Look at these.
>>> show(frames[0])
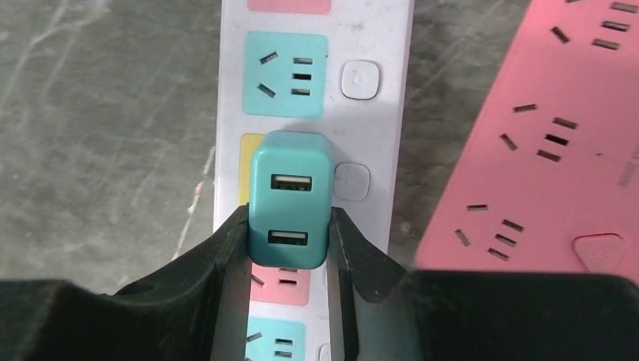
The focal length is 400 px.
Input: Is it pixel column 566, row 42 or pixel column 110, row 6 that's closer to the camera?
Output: Pixel column 566, row 42
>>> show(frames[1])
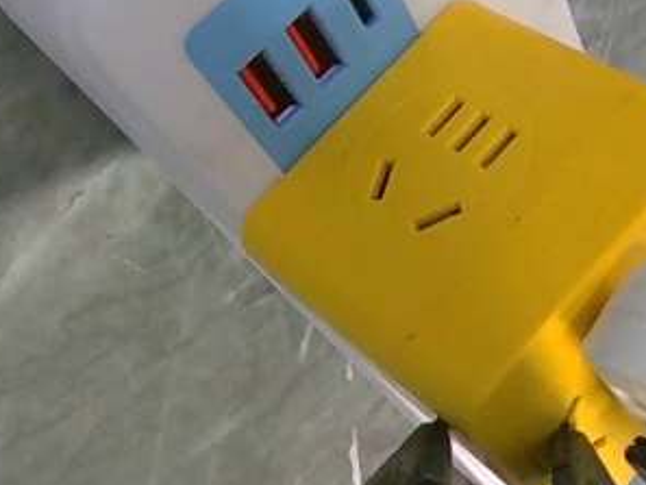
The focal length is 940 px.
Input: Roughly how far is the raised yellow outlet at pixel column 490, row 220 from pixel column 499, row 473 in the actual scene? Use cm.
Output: 3.7 cm
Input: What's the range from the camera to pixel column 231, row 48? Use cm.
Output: 14.5 cm
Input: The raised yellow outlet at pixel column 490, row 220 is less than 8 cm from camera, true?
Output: No
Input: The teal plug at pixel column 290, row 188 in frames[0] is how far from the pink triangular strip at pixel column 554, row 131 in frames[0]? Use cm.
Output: 9.8 cm
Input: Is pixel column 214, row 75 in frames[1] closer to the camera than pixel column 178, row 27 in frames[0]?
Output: Yes
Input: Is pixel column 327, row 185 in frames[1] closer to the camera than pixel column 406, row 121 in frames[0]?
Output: Yes
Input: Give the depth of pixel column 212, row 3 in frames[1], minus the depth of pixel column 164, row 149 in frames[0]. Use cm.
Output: -9.8 cm
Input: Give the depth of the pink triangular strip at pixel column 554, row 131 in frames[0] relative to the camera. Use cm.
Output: 14.3 cm
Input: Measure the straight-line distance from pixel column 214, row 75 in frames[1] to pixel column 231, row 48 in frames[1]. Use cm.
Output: 0.5 cm
